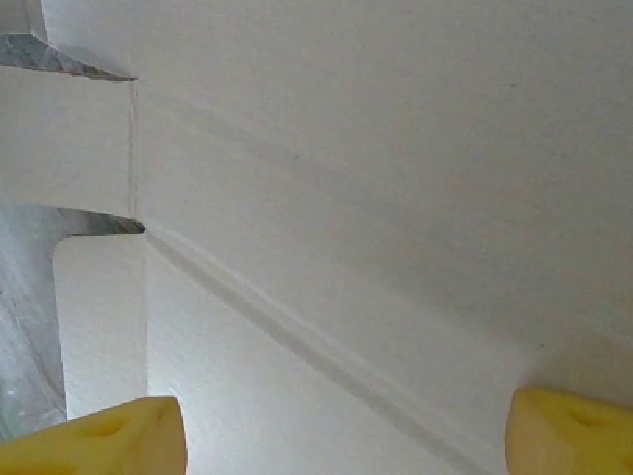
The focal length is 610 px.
From the camera's viewpoint, the farther of the box located at [466, 52] and point [57, 227] is point [57, 227].
Point [294, 241] lies at roughly 12.3 cm from the camera.
The depth of point [114, 175] is 16.3 cm.
